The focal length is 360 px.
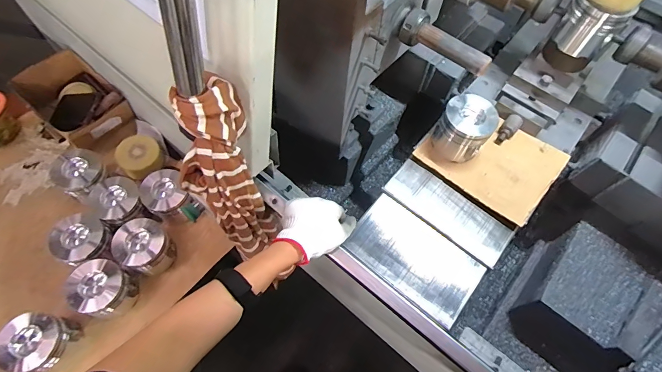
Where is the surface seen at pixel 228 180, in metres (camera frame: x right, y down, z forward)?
(-0.134, -0.007, 0.472)

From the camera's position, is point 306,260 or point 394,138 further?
point 394,138

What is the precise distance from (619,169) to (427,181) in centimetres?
36.4

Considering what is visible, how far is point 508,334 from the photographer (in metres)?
0.81

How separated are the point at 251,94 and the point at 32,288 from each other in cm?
65.3

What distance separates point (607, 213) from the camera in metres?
0.77

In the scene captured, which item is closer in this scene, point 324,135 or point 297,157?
point 324,135

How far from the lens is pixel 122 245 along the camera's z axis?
67.6 cm

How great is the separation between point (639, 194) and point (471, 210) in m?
0.33

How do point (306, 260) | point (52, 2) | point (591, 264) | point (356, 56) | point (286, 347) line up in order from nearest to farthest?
point (306, 260) → point (356, 56) → point (591, 264) → point (52, 2) → point (286, 347)

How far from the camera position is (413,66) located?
84.6 cm

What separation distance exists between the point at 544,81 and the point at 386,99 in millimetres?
362

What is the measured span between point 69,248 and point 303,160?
588 mm

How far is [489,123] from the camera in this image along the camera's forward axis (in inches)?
24.86

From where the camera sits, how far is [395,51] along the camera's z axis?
0.70 meters

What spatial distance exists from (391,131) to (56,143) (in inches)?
32.18

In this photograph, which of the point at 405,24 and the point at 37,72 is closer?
the point at 405,24

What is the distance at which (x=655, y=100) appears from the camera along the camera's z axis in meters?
0.76

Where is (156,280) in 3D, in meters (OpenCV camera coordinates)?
(-0.356, 0.193, 0.734)

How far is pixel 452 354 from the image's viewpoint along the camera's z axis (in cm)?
51.4

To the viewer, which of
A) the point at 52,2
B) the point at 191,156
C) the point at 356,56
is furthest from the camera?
the point at 52,2

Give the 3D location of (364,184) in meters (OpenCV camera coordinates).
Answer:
(0.099, -0.005, 1.055)

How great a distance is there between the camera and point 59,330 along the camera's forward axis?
618 millimetres
